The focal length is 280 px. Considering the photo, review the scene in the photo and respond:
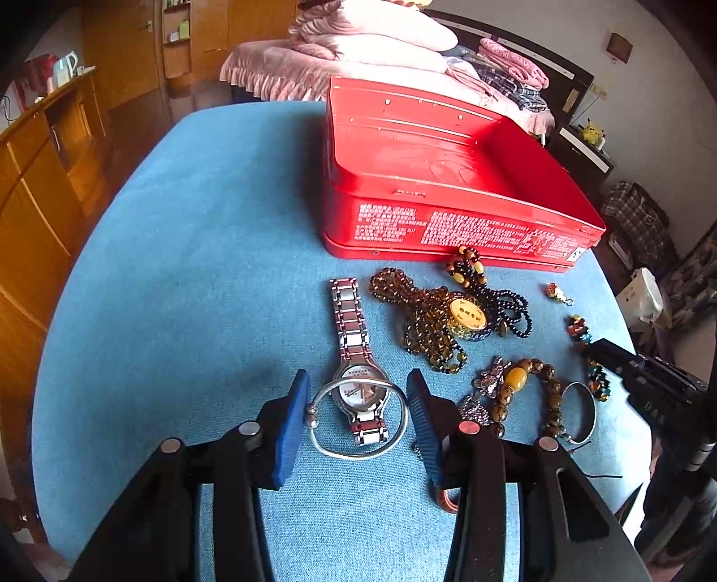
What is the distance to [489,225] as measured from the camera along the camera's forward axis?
6.24 inches

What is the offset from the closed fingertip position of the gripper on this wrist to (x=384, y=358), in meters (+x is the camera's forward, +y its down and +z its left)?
(0.018, -0.005, -0.014)

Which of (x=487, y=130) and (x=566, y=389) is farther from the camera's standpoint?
(x=487, y=130)

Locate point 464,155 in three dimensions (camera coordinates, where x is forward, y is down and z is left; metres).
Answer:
(0.297, -0.192, -0.136)

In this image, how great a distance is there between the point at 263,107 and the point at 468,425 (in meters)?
0.426

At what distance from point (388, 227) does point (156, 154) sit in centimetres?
29.7

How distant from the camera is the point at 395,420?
133mm

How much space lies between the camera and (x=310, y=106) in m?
0.312

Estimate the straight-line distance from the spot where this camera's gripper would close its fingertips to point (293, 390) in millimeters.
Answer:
39

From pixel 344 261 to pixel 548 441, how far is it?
0.499 ft

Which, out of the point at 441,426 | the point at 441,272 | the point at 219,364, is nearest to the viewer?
the point at 441,426

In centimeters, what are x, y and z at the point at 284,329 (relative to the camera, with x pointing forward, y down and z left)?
(14.9, 1.4, 4.1)

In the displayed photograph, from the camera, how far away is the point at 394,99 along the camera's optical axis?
258mm

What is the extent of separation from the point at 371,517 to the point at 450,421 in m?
0.074

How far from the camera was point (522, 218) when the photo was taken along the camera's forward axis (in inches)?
6.01

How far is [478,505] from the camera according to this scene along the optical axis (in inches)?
1.76

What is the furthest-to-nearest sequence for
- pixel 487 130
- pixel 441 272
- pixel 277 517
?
pixel 487 130, pixel 441 272, pixel 277 517

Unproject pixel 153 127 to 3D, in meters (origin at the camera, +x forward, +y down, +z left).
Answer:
(1.280, -1.316, 1.524)

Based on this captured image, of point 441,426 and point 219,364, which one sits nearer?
point 441,426

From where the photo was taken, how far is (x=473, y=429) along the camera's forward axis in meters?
0.072

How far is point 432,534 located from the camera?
0.101m

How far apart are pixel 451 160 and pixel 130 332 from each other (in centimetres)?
35.0

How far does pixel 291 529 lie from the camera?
3.76 inches

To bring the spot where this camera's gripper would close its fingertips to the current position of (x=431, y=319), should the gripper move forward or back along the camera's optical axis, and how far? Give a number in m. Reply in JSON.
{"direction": "forward", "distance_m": 0.019}

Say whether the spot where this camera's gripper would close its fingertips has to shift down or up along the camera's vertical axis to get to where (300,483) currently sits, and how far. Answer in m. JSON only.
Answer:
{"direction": "down", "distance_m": 0.051}

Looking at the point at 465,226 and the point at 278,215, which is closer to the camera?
the point at 465,226
